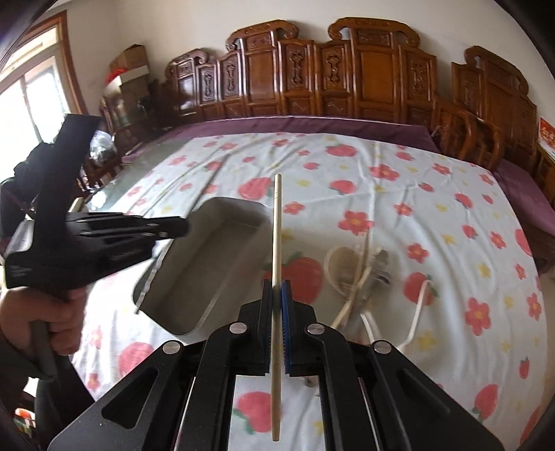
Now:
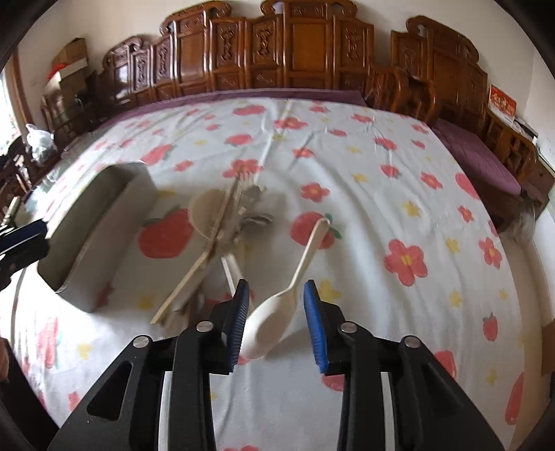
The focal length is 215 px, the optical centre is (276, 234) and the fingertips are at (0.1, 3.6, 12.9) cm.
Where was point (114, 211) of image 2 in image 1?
[246, 257]
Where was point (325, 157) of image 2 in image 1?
[421, 215]
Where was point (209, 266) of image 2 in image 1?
[349, 321]
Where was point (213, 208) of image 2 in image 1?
[342, 264]
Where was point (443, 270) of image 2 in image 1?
[500, 322]
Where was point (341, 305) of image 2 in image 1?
[436, 351]
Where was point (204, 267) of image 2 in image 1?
[346, 322]
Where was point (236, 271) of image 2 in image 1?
[374, 327]
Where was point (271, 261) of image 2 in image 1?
[390, 315]
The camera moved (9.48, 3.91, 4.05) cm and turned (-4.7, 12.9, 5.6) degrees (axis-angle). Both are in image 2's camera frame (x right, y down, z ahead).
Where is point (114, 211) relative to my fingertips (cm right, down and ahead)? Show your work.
Match in image 1: (246, 257)
Lens distortion: too large to triangulate
Estimated depth ≈ 19.0 cm
Right of the camera ≈ -18.3 cm
Down from the camera ≈ -2.6 cm
Offset = (right, down, depth) − fingertips = (-18.3, -2.6, 19.0) − (0.1, 3.6, 12.9) = (-18.4, -6.2, 6.1) cm
Between the fingers? no
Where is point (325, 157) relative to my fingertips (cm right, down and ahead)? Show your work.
Match in image 1: (421, 215)
Lens distortion: significant, but it mostly cancels in the depth
Corrected for the turn = (421, 215) rotated by (4.7, -12.9, -5.6) degrees = (357, 190)
Parallax in y = 190 − 157 = 33 px
Pixels from centre = 190 − 234 = -44 px
Depth = (focal length × move down − pixels from centre × move ahead) ÷ parallax = (215 × 3.91 − (-44) × 4.05) ÷ 33 = (840.65 − (-178.2)) ÷ 33 = 1018.85 ÷ 33 = 30.9 cm
Right of the camera ≈ 7.5 cm
Down from the camera ≈ -11.8 cm
Offset = (right, down, depth) − fingertips = (7.5, -11.8, 30.9) − (0.1, 3.6, 12.9) = (7.4, -15.4, 18.0) cm
Between the fingers? no
